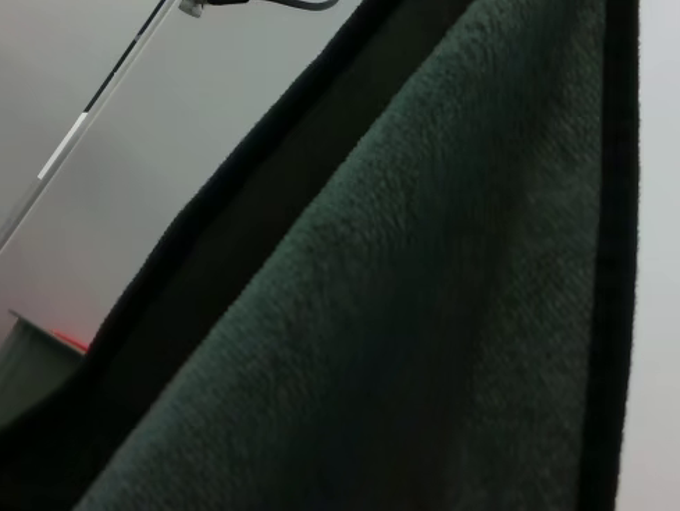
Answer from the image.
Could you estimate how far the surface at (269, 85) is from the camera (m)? about 0.699 m
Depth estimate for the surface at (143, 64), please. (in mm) about 644 mm
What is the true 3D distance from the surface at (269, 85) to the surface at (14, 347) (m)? about 0.328 m
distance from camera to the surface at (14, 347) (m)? about 0.459 m
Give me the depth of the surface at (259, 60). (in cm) about 69.4 cm
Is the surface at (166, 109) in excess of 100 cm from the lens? no
